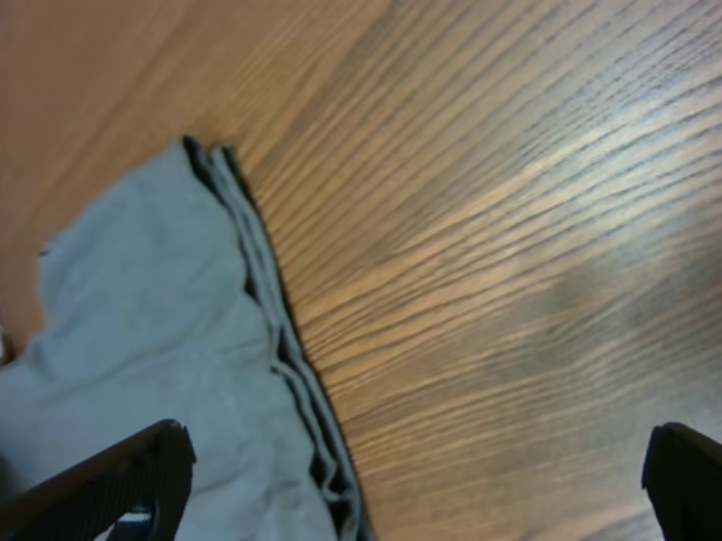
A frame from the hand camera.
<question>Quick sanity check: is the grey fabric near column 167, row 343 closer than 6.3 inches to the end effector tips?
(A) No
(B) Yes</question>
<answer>A</answer>
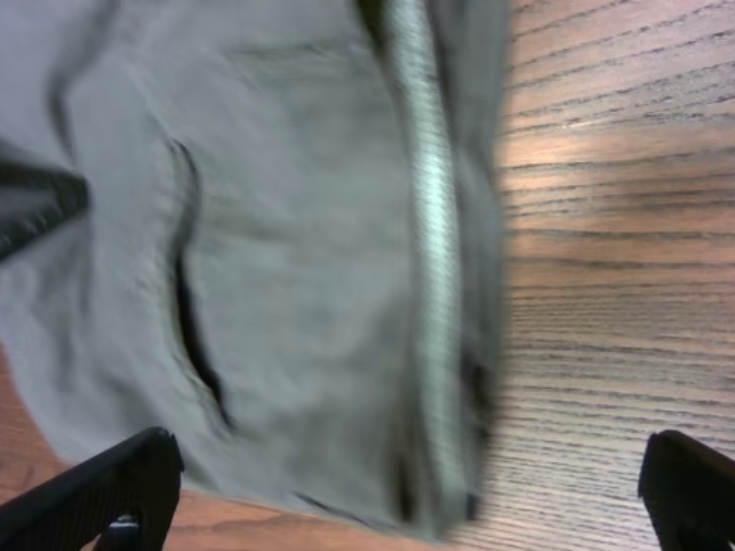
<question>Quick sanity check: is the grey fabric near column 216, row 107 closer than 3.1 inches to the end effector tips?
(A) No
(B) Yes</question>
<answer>A</answer>
